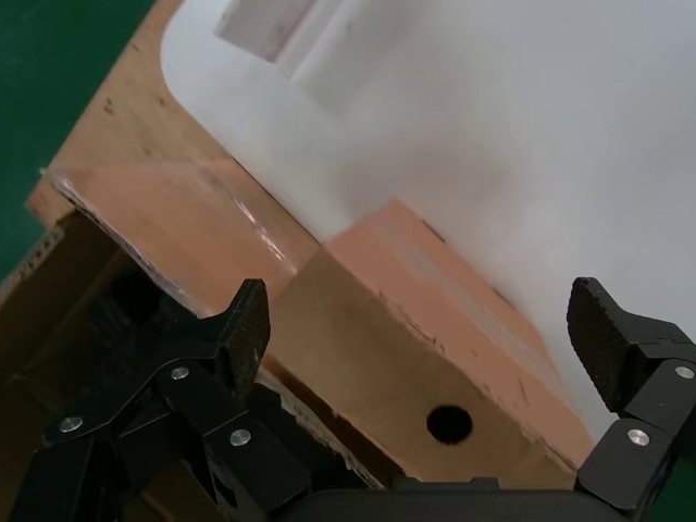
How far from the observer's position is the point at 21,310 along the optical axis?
295 millimetres

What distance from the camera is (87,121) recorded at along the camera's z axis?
429mm

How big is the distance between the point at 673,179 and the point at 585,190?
0.073 m

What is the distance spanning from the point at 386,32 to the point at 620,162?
221mm

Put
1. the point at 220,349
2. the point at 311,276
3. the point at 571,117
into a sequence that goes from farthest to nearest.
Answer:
the point at 571,117 → the point at 311,276 → the point at 220,349

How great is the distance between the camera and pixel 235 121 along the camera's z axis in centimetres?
41.4

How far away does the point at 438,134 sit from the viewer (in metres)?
0.394

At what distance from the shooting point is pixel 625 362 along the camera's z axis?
0.117 metres

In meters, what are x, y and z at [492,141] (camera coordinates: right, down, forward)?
(0.121, -0.100, 0.390)

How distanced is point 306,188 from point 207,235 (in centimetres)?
14.0

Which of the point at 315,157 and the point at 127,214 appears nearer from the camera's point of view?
the point at 127,214

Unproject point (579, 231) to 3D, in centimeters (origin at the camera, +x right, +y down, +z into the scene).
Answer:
(20.3, -2.6, 40.2)

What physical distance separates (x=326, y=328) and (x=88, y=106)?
0.360 m

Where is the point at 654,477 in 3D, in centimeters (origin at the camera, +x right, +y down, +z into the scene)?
(5.0, 3.6, 7.3)

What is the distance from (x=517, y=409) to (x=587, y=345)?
6.5 centimetres

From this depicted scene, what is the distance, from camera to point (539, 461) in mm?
188

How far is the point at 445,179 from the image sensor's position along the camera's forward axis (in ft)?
1.327

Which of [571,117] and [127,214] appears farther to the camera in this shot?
[571,117]

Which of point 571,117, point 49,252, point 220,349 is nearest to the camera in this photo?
point 220,349

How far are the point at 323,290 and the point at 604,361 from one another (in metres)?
0.101

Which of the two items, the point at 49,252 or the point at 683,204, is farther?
the point at 683,204

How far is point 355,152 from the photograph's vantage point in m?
0.408

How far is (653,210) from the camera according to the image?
38.8cm
